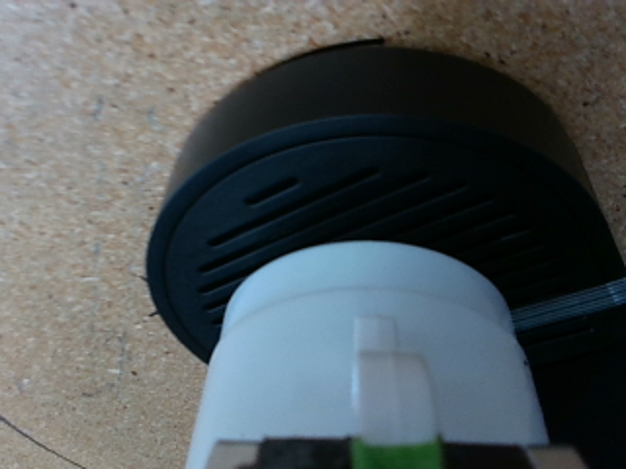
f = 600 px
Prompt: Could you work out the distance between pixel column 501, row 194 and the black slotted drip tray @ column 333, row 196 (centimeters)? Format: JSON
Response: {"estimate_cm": 3.7}

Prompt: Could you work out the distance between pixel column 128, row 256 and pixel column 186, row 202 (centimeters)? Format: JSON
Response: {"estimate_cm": 7.0}

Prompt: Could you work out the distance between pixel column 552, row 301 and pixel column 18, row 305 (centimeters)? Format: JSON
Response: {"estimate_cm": 18.2}

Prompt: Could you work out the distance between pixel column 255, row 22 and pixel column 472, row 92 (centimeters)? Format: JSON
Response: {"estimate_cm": 5.1}

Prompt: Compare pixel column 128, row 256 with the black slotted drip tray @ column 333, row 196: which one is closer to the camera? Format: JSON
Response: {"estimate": "black slotted drip tray @ column 333, row 196"}

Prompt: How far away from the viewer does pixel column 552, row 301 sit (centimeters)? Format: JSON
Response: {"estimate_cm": 15.5}

